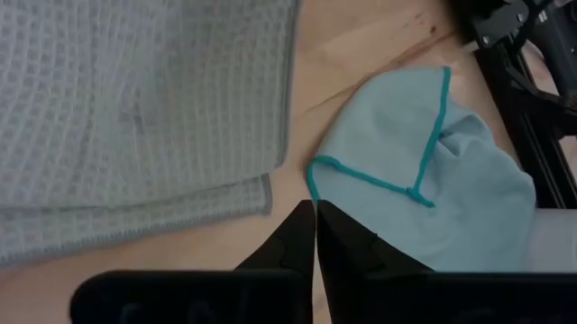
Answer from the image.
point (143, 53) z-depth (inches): 7.6
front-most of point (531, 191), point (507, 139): point (531, 191)
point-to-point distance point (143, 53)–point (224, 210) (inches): 4.7
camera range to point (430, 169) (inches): 11.4
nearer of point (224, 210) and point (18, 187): point (18, 187)
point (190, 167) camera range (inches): 7.8
